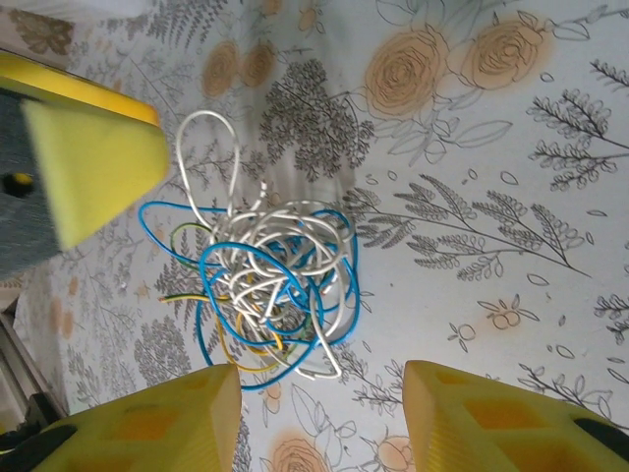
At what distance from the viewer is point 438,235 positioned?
5.94 inches

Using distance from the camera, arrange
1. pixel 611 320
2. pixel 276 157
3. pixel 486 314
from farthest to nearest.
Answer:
pixel 276 157 → pixel 486 314 → pixel 611 320

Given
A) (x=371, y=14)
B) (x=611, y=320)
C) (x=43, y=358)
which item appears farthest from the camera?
(x=43, y=358)

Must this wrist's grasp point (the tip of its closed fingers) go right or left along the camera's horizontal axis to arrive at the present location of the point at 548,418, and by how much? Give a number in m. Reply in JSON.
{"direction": "right", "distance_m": 0.038}

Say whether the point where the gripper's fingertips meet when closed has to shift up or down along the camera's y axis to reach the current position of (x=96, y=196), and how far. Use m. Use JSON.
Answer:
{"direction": "up", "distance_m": 0.045}

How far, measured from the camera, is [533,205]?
131 mm

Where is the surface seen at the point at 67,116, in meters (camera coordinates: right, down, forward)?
(-0.056, -0.027, 0.085)

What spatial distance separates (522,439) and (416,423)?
1.17 inches

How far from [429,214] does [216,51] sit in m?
0.20

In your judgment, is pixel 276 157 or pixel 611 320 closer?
pixel 611 320

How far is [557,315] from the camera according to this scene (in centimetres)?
12.3

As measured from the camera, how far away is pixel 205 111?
25.9 cm

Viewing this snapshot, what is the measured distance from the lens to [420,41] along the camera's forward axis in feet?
0.55

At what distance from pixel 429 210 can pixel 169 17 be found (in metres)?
0.30

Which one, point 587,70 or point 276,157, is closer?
point 587,70

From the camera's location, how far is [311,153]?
0.20 m

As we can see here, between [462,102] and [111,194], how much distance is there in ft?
0.42

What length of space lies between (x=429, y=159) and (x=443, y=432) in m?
0.11

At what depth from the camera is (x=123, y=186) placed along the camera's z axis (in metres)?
0.10

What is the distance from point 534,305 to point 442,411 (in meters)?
0.08

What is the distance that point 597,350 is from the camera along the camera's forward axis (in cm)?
11.5

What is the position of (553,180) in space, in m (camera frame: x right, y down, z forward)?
(0.079, -0.019, 0.128)

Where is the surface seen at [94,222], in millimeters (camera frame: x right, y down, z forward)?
(-56, -3, 96)

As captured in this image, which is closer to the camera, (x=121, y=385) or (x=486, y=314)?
(x=486, y=314)

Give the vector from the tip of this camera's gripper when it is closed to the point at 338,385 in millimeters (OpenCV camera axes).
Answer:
(8, 32, 79)

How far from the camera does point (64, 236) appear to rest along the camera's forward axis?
9.2 centimetres

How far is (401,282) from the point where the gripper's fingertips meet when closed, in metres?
0.07
